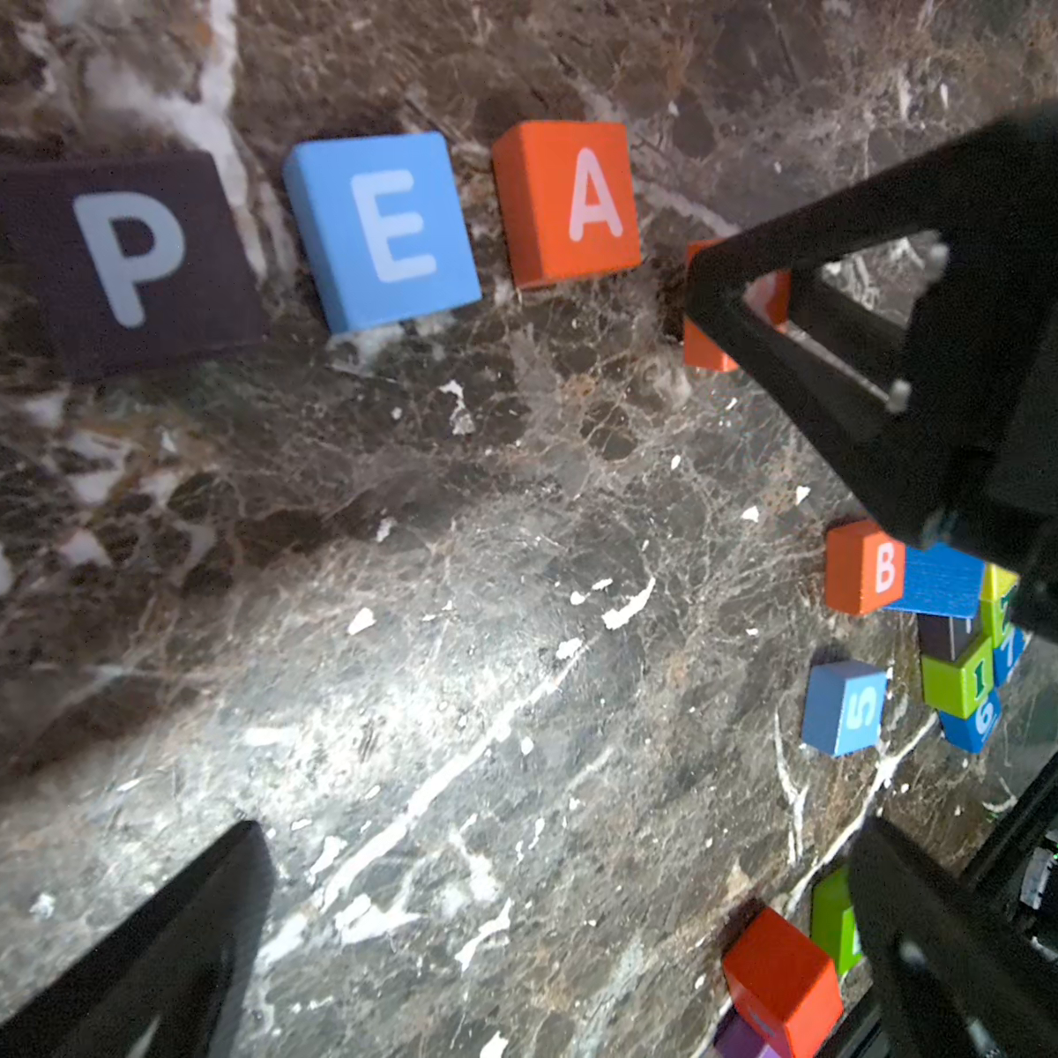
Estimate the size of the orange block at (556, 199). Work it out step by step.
Real size ~ 3.2 cm
Opposite edges: (501, 209), (632, 187)
Size in the image = sqrt((632 - 501)**2 + (209 - 187)**2) = 133 px
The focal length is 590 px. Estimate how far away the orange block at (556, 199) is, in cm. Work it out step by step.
Depth = focal length * real size / size in the image = 590 * 3.2 / 133 = 14.2 cm
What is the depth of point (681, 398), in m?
0.18
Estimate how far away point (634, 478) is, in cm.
17.3
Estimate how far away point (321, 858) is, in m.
0.14
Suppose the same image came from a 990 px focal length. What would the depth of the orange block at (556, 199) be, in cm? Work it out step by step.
Depth = focal length * real size / size in the image = 990 * 3.2 / 133 = 23.8 cm
